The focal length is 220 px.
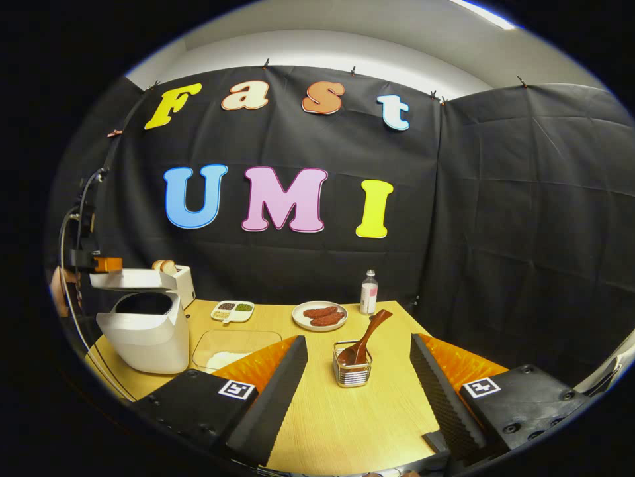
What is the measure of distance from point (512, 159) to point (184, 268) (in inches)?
58.96

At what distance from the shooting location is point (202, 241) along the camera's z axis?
86.7 cm

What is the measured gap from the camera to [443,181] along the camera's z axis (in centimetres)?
95.1

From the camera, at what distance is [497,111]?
0.572 meters

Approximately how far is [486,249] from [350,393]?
82.6 cm

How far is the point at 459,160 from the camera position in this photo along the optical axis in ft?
2.786

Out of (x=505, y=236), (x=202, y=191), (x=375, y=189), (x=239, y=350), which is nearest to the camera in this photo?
(x=239, y=350)

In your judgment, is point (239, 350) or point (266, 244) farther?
point (266, 244)

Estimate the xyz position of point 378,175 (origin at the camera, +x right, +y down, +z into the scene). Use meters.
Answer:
(0.284, -0.349, 0.954)

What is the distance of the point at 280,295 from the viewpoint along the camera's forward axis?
0.954 m

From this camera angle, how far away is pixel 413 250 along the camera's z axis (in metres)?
1.025

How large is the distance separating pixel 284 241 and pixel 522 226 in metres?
1.013

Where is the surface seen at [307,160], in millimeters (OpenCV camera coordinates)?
(-55, -393, 901)

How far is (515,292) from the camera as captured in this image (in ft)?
1.751

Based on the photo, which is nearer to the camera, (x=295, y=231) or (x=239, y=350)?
(x=239, y=350)

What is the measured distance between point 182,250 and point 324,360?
802 mm

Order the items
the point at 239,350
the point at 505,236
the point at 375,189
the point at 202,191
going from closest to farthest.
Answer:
the point at 239,350, the point at 505,236, the point at 202,191, the point at 375,189

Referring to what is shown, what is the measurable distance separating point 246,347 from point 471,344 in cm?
94.3

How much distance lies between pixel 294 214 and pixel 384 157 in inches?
21.43

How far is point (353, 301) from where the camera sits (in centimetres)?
100.9

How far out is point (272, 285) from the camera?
0.944 m

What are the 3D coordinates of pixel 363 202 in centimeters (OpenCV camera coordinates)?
(21.0, -19.1, 96.0)

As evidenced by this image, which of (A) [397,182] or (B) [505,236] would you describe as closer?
(B) [505,236]
